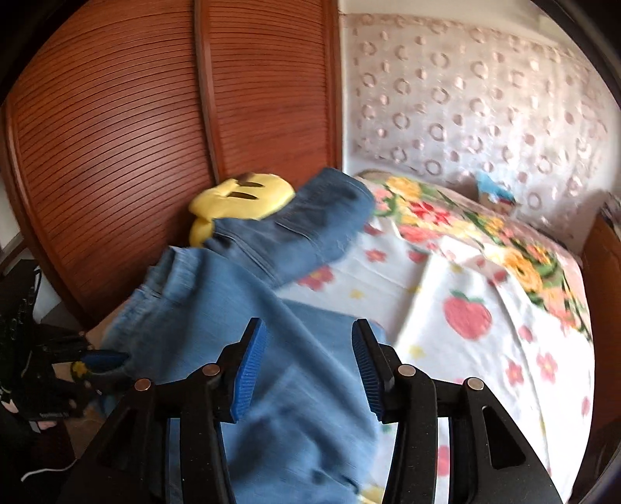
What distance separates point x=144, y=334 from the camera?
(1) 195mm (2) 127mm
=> (1) 195mm
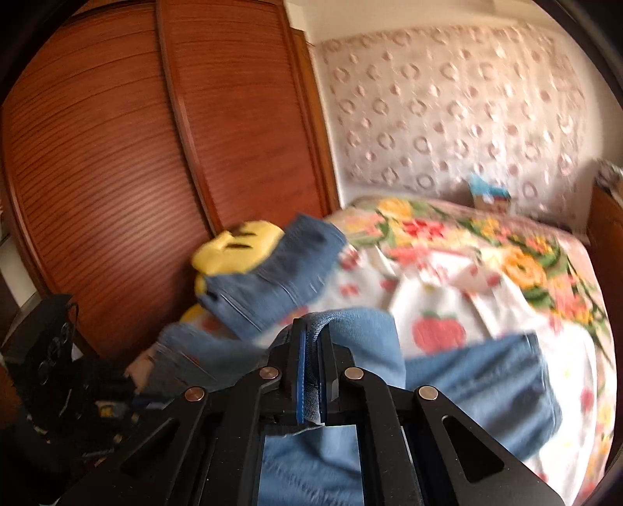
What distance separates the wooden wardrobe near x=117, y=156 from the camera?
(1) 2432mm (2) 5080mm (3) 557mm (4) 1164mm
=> (3) 557mm
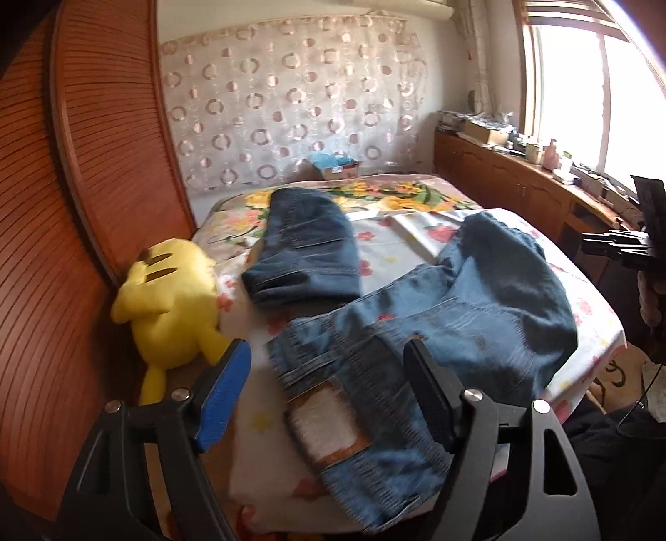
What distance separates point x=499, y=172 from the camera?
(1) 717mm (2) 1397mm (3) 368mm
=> (2) 1397mm
